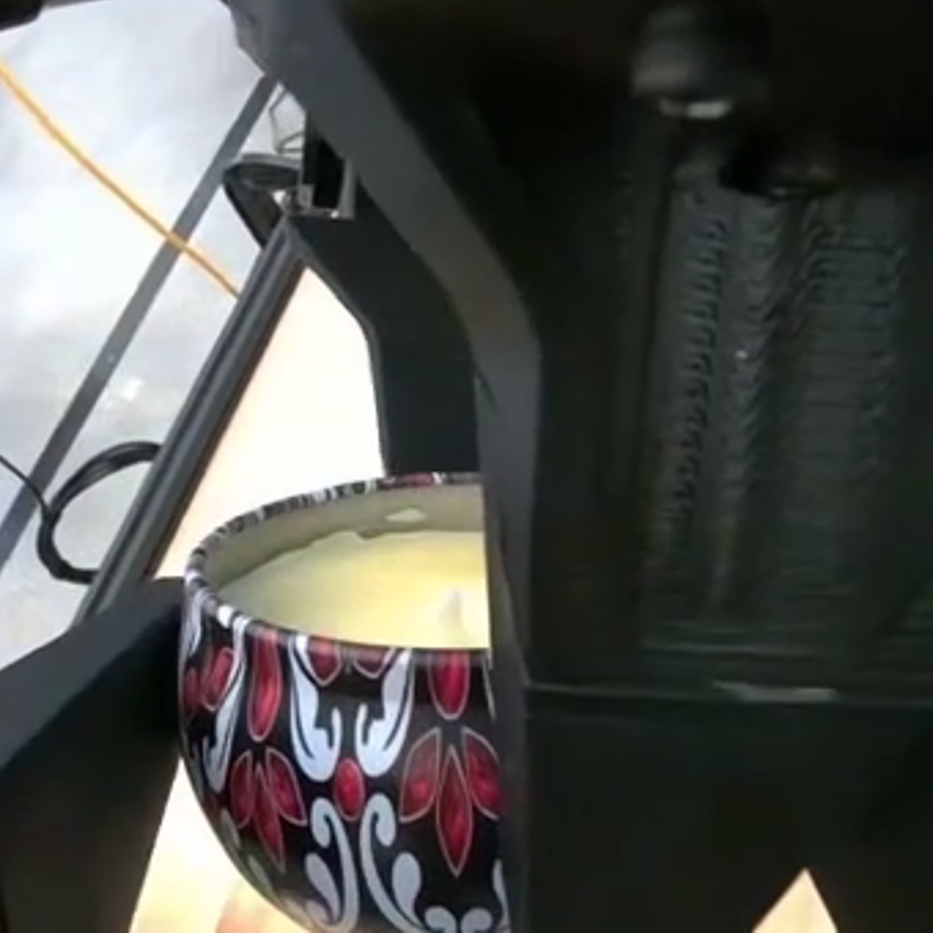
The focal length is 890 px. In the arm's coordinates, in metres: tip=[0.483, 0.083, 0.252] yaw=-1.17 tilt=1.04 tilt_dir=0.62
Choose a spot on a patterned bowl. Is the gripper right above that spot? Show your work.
Patterned bowl: at (336, 728)
Where the gripper would land: (445, 602)
Gap right in the image ≈ -0.003 m
Gap up in the image ≈ -0.025 m
Image right, in the arm's axes = (cos(yaw), sin(yaw)) = (cos(-1.17), sin(-1.17)) = (0.390, -0.921)
Image up, in the arm's axes = (-sin(yaw), cos(yaw)) = (0.921, 0.390)
Move = gap right * image right + gap up * image up = -0.003 * (0.390, -0.921) + (-0.025) * (0.921, 0.390) = (-0.024, -0.007) m
New position = tip + move = (0.483, 0.083) + (-0.024, -0.007) = (0.459, 0.076) m
Length of the move = sqrt((-0.024)^2 + (-0.007)^2) = 0.025 m
Lined up (within 0.02 m)? 0.025 >= 0.02, so no
